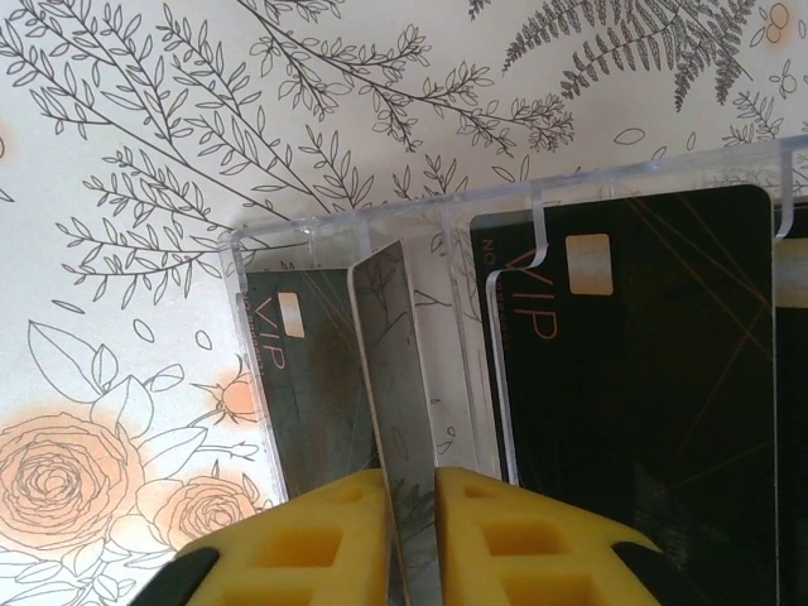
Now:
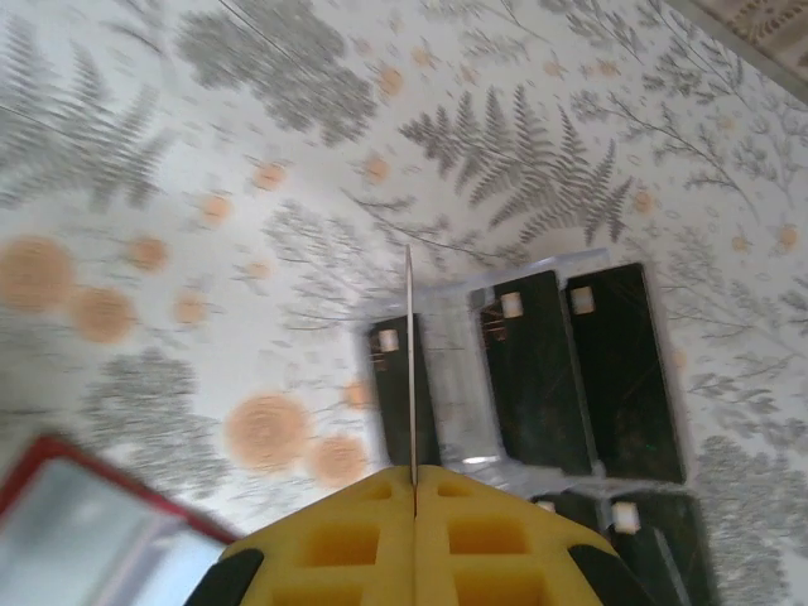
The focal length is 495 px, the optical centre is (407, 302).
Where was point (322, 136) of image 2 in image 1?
out of view
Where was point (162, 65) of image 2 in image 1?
out of view
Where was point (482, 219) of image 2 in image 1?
[495, 44]
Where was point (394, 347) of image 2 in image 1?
[303, 330]
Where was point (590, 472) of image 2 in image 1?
out of view
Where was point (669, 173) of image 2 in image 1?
out of view
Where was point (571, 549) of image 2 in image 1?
on the gripper
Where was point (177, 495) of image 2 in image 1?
out of view
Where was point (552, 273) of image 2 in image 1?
[750, 189]
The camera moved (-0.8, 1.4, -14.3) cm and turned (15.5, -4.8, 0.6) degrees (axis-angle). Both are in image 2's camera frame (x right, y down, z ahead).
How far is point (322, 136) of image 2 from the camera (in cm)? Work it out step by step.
Same point in image 1: out of view, so can't triangulate
Depth by eye: about 29.1 cm
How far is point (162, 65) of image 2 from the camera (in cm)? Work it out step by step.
Same point in image 1: out of view, so can't triangulate
Depth by eye: about 27.8 cm
